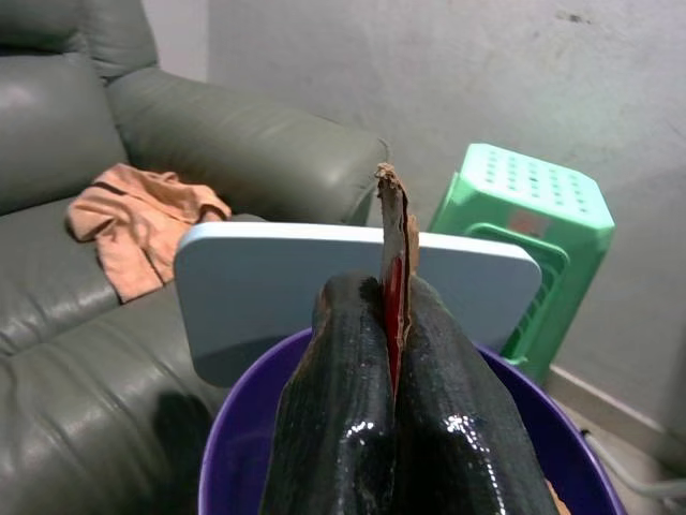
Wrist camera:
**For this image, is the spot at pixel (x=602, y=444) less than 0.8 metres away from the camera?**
no

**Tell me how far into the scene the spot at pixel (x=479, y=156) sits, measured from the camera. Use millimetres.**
Looks like 816 millimetres.

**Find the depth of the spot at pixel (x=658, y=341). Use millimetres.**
969 millimetres, roughly.

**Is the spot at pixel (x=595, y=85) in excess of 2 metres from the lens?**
no

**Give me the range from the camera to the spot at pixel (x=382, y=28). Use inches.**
It's about 40.6 inches away.

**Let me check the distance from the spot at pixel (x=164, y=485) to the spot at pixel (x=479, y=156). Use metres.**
It comes to 0.718 metres.

